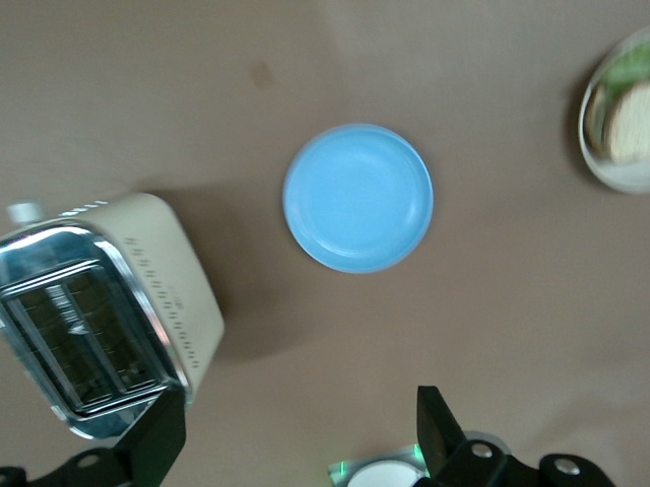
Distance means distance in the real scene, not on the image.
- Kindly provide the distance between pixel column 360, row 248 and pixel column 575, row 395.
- 45.9 cm
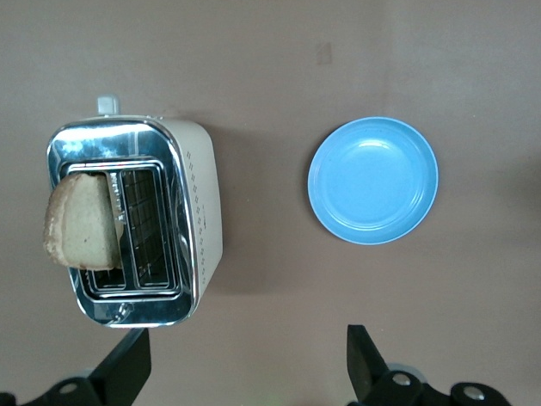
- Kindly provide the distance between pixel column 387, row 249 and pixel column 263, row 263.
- 21.0 cm
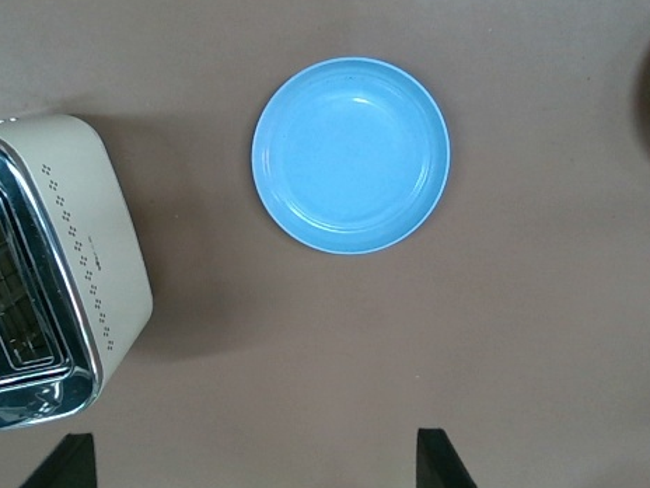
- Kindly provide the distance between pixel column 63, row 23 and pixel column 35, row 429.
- 48.1 cm
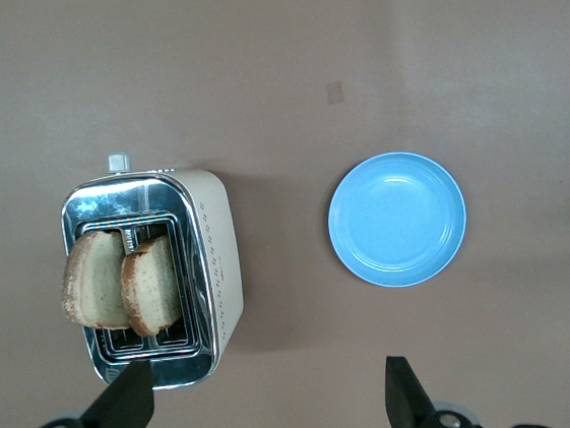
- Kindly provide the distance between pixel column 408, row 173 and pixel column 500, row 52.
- 21.2 cm
